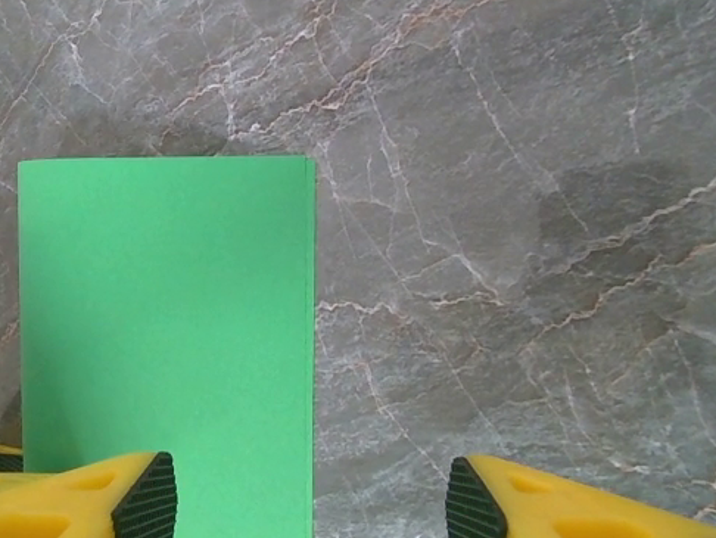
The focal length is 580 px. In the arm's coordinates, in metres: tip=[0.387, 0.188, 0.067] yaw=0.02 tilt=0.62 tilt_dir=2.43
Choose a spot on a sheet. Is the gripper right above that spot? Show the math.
Sheet: pixel (164, 355)
Where the gripper would land: (408, 400)
Offset right in the image ≈ -0.064 m
Offset up in the image ≈ 0.007 m
Image right, in the arm's axes = (cos(yaw), sin(yaw)) = (cos(0.02), sin(0.02)) = (1.000, 0.020)
Image up, in the arm's axes = (-sin(yaw), cos(yaw)) = (-0.020, 1.000)
Move = offset right × image right + offset up × image up = -0.064 × (1.000, 0.020) + 0.007 × (-0.020, 1.000) = (-0.064, 0.006) m
New position = tip + move = (0.387, 0.188) + (-0.064, 0.006) = (0.323, 0.194) m
Distance to move = √((-0.064)² + 0.006²) = 0.064 m
Lined up (within 0.02 m)? 0.064 ≥ 0.02, so no
